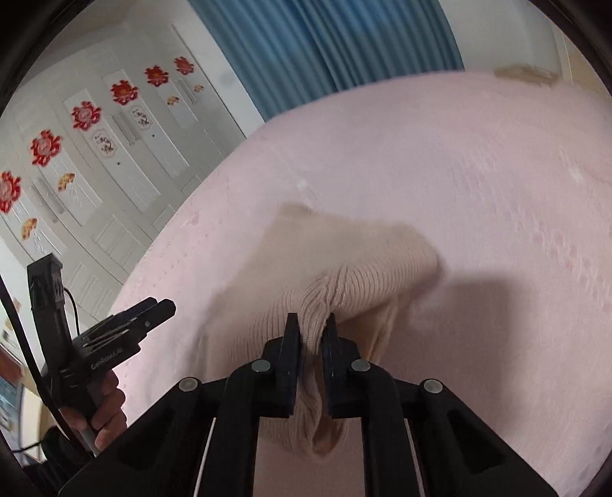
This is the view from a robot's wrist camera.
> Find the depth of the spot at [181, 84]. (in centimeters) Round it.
152
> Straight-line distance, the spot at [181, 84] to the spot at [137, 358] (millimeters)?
2347
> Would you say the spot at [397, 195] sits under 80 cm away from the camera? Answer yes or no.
Yes.
